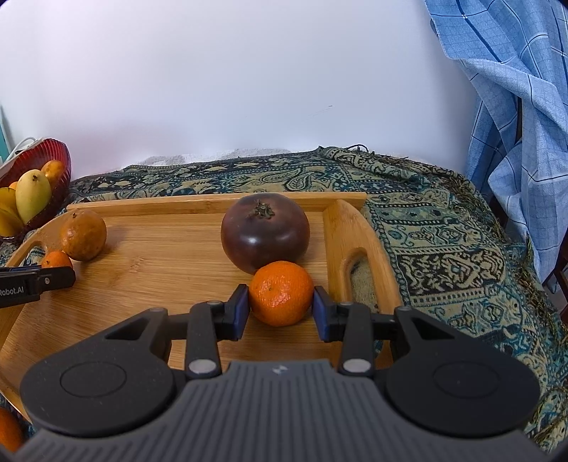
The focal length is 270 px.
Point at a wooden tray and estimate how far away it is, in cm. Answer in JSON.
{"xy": [162, 255], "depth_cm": 21.7}
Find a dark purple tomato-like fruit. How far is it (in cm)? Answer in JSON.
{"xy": [265, 228], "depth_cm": 17.4}
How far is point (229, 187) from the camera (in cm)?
32.8
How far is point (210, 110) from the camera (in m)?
0.444
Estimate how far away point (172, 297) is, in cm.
18.1
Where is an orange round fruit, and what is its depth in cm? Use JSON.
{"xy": [280, 289], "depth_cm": 13.9}
